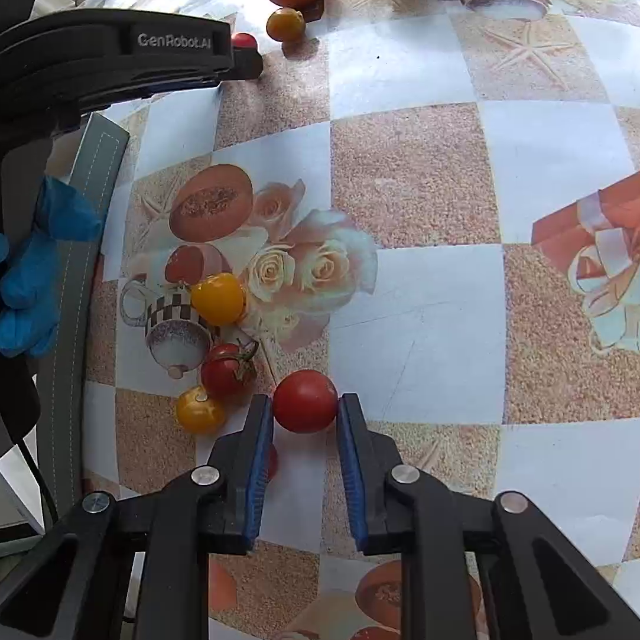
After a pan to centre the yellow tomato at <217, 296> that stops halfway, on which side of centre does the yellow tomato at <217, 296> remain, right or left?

left

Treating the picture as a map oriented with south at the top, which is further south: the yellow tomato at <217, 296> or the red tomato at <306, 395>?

the yellow tomato

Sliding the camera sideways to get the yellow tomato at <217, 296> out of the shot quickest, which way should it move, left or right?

right

